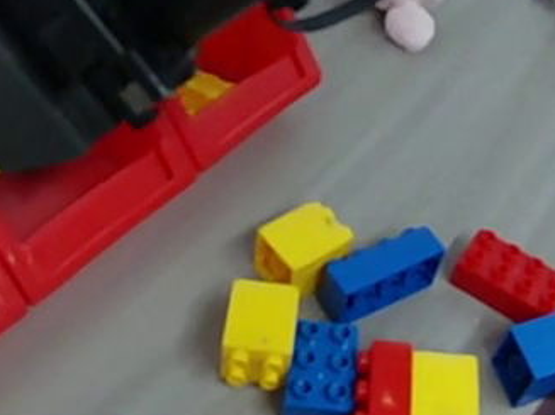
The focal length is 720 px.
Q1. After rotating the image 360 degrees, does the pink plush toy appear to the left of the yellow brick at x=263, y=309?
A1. No

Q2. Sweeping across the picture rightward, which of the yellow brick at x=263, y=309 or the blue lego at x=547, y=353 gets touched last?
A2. The blue lego

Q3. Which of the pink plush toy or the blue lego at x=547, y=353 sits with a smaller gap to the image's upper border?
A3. The pink plush toy

